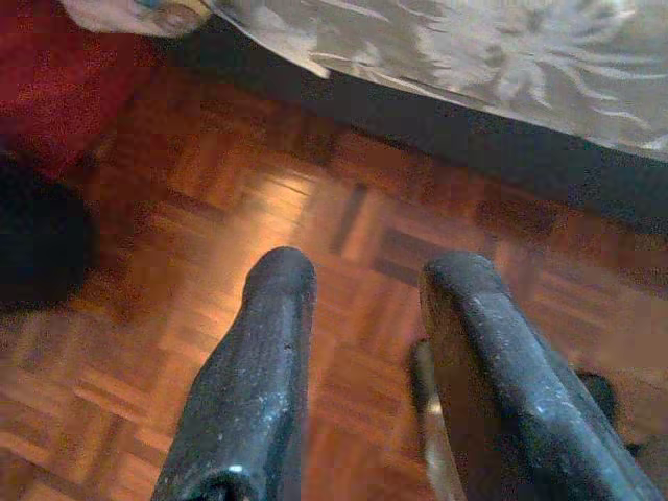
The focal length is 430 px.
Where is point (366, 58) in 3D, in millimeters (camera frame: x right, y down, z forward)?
(39, -217, 481)

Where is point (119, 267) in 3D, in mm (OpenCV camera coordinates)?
(-372, 32, 739)

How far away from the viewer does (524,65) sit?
393 millimetres

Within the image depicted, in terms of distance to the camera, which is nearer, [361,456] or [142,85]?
[361,456]

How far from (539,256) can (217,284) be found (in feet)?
1.739

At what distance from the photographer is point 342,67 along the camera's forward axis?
0.514 metres

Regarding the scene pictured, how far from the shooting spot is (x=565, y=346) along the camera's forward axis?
2.182 ft

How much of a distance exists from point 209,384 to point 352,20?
1.486ft

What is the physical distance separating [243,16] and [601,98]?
38.6 cm

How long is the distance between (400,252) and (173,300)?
0.386 metres

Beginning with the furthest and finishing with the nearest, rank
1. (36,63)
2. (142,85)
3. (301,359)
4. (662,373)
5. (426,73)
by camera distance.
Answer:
(142,85) > (662,373) > (36,63) > (426,73) > (301,359)

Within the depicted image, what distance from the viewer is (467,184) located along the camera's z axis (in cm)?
70.2

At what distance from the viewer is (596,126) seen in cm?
43.2

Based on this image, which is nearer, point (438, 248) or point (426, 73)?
point (426, 73)

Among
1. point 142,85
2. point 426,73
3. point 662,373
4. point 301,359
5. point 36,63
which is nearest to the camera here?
point 301,359

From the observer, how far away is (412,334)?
2.228 feet

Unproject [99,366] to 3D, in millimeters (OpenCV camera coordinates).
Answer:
(-388, 196, 704)

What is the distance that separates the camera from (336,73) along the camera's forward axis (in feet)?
1.754

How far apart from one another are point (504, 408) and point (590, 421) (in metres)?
0.011

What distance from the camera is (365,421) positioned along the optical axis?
2.174 feet

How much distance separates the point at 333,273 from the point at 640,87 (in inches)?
18.24

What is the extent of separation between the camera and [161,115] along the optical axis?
76.8cm

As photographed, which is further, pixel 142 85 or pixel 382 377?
pixel 142 85
